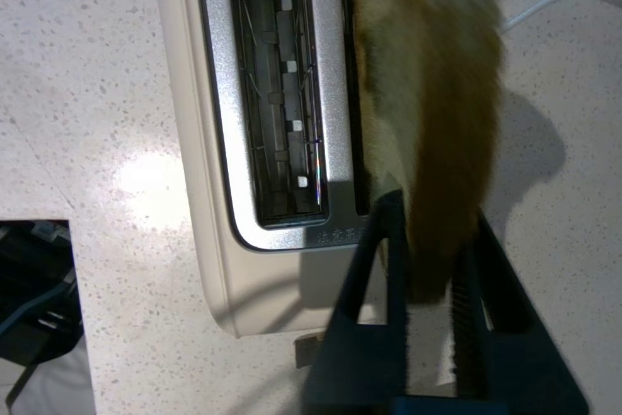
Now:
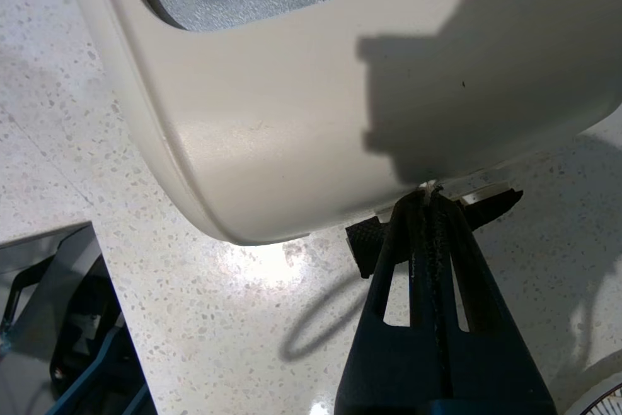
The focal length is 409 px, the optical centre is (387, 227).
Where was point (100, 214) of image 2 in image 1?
[78, 217]
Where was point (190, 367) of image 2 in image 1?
[129, 348]
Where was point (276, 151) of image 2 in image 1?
[281, 310]
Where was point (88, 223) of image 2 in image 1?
[65, 221]
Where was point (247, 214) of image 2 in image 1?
[256, 330]
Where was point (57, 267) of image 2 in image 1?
out of view
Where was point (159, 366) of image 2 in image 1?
[102, 343]
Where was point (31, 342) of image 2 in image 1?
out of view
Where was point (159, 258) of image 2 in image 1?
[123, 261]
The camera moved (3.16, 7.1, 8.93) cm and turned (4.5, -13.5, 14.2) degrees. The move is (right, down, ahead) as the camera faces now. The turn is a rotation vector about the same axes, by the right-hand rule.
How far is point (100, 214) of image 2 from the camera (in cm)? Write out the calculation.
In image 1: (78, 217)
Lens distortion: small
With the camera's turn undone = (78, 217) rotated by (-4.5, 13.5, -14.2) degrees = (216, 304)
Disparity in x = 216 - 100 = 116 px
Pixels from centre = 216 - 387 = -171 px
Depth = (focal length * move right - pixels from centre * move ahead) / disparity = (409 * 3.16 - (-171) * 8.93) / 116 = (1292.44 - (-1527.03)) / 116 = 2819.47 / 116 = 24.3 cm
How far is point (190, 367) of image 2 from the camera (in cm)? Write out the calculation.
In image 1: (129, 348)
Lens distortion: small
With the camera's turn undone = (129, 348) rotated by (-4.5, 13.5, -14.2) degrees = (279, 414)
Disparity in x = 279 - 190 = 89 px
Pixels from centre = 279 - 387 = -108 px
Depth = (focal length * move right - pixels from centre * move ahead) / disparity = (409 * 3.16 - (-108) * 8.93) / 89 = (1292.44 - (-964.44)) / 89 = 2256.88 / 89 = 25.4 cm
